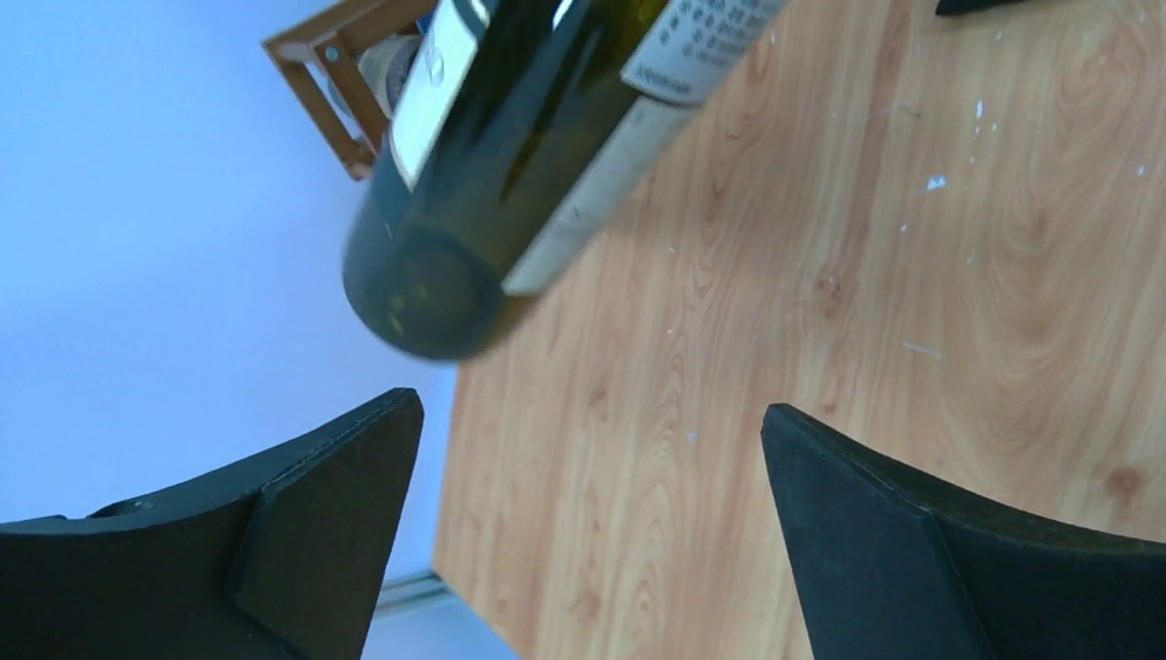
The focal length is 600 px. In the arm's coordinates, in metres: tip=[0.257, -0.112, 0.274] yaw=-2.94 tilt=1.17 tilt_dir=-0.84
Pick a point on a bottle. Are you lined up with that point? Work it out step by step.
Bottle: at (552, 96)
Where the gripper would land if lowered straight down: (967, 390)
Gap right in the picture ≈ 0.001 m
Gap up in the picture ≈ 0.075 m
Picture right, in the arm's axes = (cos(yaw), sin(yaw)) = (cos(-2.94), sin(-2.94)) = (-0.980, -0.200)
Picture up, in the arm's axes = (-sin(yaw), cos(yaw)) = (0.200, -0.980)
Move = gap right * picture right + gap up * picture up = 0.001 * (-0.980, -0.200) + 0.075 * (0.200, -0.980) = (0.014, -0.074) m
Goal = tip + move = (0.257, -0.112) + (0.014, -0.074) = (0.271, -0.186) m
Distance to move = sqrt(0.014^2 + (-0.074)^2) = 0.075 m
Lined up (within 0.02 m)? 0.075 >= 0.02, so no
